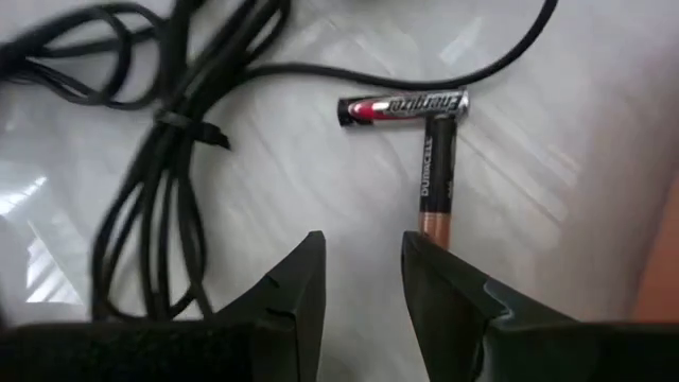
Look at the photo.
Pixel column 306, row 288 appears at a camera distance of 6.8cm.
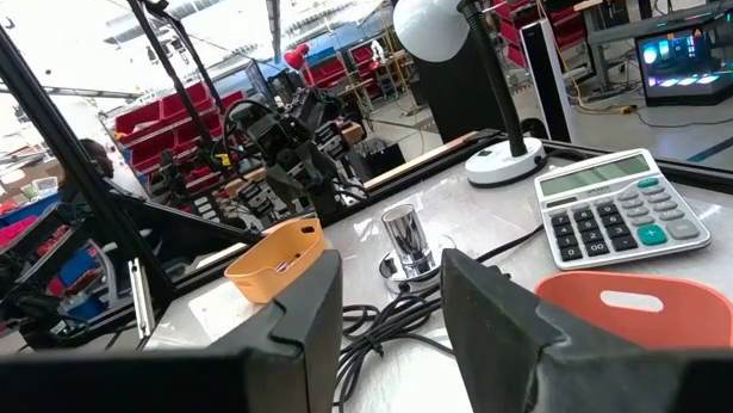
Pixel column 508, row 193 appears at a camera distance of 55.9cm.
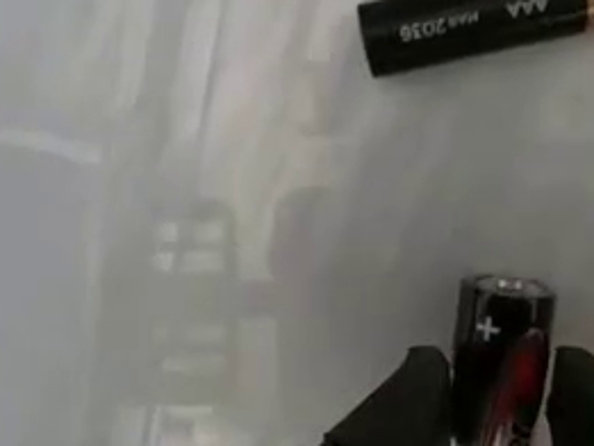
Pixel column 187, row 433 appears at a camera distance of 12.2cm.
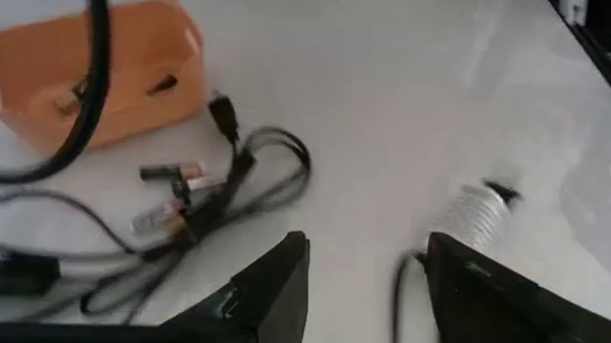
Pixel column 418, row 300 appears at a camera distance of 25.0cm.
